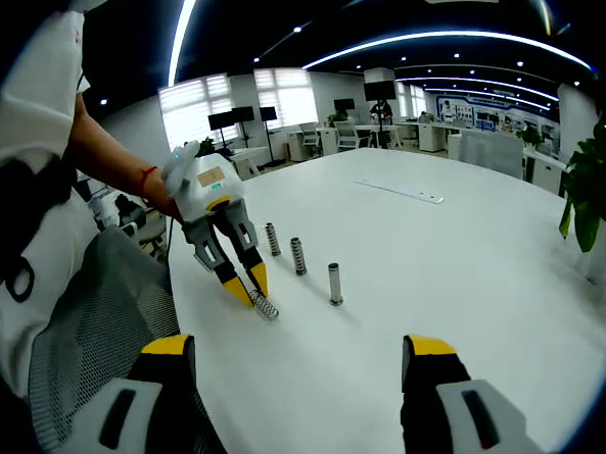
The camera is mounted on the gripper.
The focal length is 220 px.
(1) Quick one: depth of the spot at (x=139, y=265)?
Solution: I'd estimate 0.330 metres.
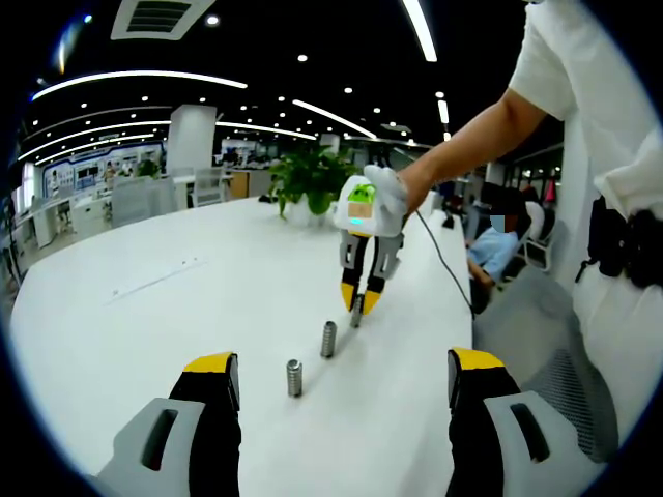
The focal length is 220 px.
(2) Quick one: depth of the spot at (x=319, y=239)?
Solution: I'd estimate 0.694 metres.
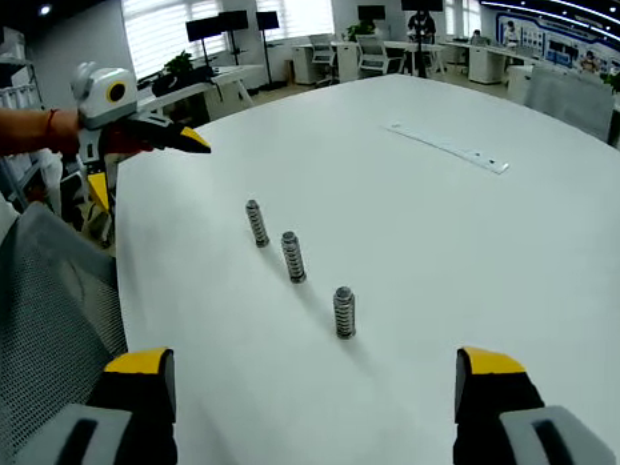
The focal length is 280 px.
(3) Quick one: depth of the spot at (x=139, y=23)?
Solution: I'd estimate 2.774 metres.
